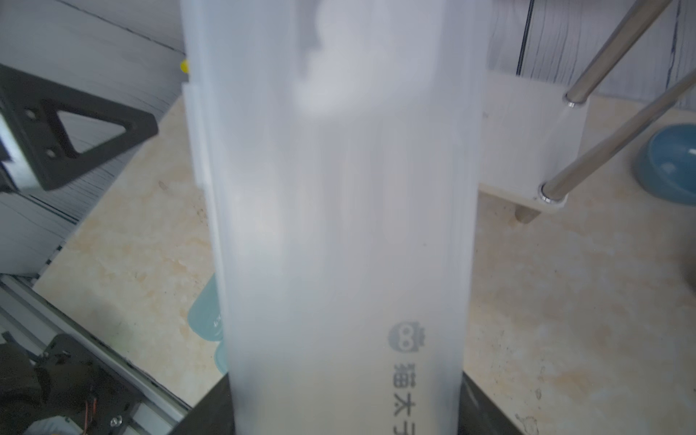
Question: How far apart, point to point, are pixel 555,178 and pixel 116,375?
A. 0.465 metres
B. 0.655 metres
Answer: B.

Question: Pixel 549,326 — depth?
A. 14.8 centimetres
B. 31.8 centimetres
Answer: B.

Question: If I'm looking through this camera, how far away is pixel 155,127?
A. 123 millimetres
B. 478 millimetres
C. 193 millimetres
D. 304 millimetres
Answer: C.

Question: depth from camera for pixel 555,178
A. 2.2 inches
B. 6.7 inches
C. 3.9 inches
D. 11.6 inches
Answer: D.

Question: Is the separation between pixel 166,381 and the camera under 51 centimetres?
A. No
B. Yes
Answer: B.

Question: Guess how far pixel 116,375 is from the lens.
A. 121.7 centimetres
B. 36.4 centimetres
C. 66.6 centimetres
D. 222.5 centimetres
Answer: B.

